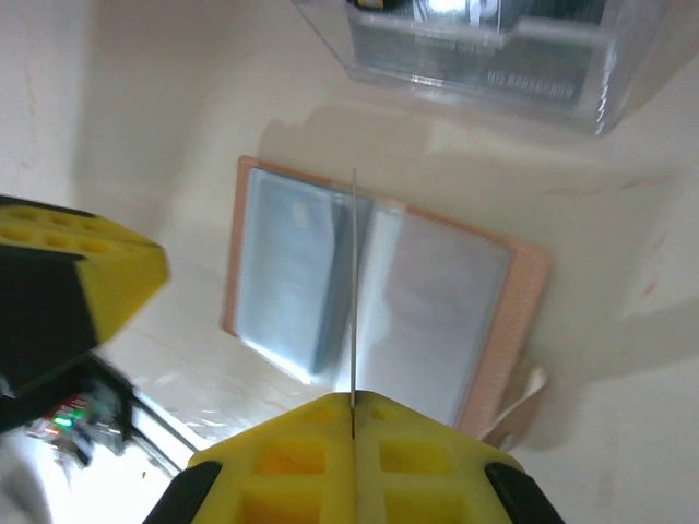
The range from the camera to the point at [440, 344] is 6.7 in.
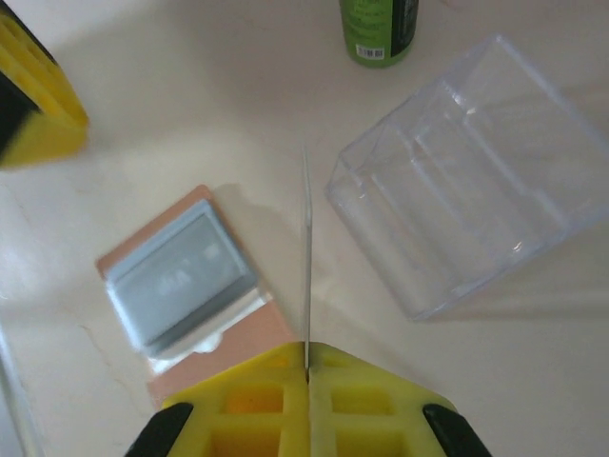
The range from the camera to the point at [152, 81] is 12.1 in.
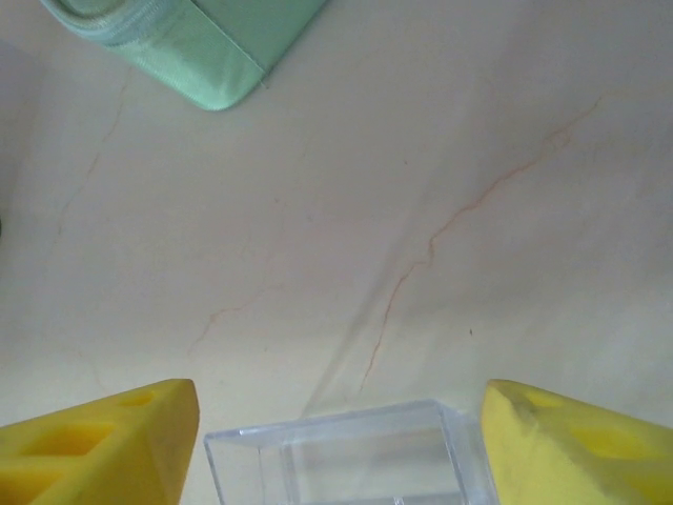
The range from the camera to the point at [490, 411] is 3.5 in.
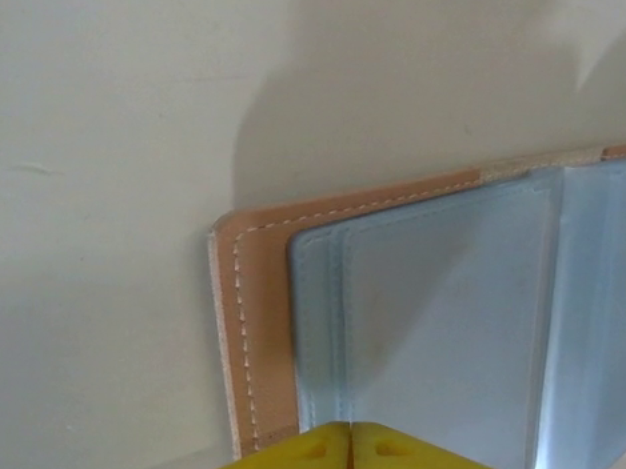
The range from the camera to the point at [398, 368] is 4.1 in.
